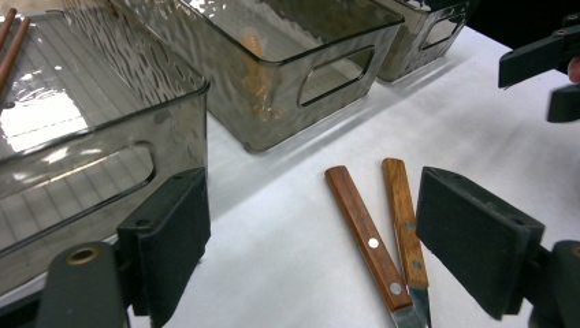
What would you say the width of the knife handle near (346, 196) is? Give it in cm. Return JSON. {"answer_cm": 1.5}
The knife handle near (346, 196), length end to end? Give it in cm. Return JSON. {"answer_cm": 9.4}
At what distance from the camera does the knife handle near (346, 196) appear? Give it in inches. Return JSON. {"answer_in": 7.7}
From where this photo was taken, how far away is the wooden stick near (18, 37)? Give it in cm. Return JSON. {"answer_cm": 24.4}
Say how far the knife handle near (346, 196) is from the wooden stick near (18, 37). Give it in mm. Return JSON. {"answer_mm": 294}
